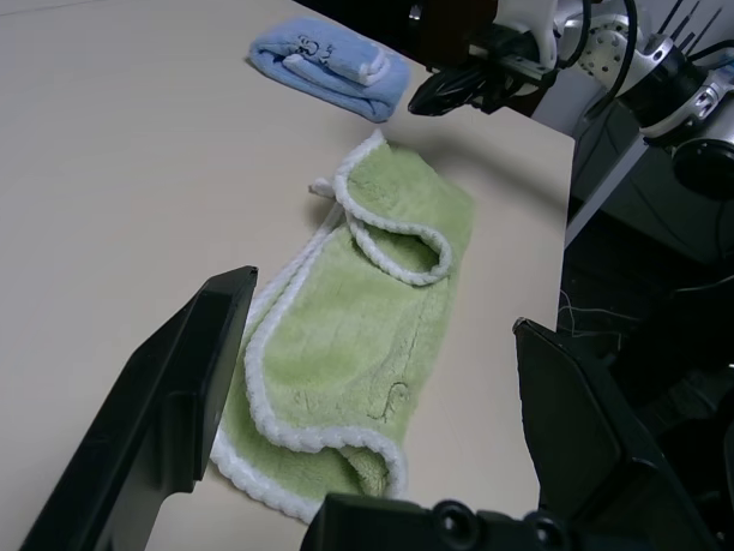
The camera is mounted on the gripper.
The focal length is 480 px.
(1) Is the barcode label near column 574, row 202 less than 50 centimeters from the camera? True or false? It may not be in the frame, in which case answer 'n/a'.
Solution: n/a
(2) Where in the image can you see a small dark embroidery? It may not be in the frame, in which case answer 'n/a'.
Solution: column 391, row 401
(3) Locate the smaller folded light-blue cloth with one point. It may not be in the frame, in which case answer 'n/a'.
Solution: column 328, row 66
